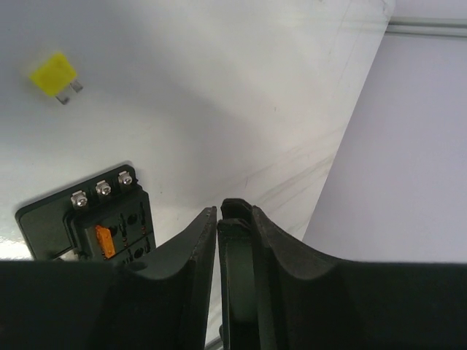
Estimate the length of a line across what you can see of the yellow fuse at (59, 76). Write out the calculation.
Real span: about 1.9 cm
Opposite edges: (44, 92), (71, 66)
Span in the image = sqrt((71 - 44)^2 + (92 - 66)^2) = 37 px
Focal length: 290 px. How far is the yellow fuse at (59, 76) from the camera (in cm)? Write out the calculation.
Depth = focal length * real span / span in the image = 290 * 1.9 / 37 = 14.9 cm
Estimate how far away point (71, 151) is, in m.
0.158
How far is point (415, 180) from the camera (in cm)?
58.4
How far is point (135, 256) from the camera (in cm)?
20.0
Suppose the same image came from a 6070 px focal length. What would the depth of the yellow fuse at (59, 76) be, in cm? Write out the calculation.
Depth = focal length * real span / span in the image = 6070 * 1.9 / 37 = 311.7 cm
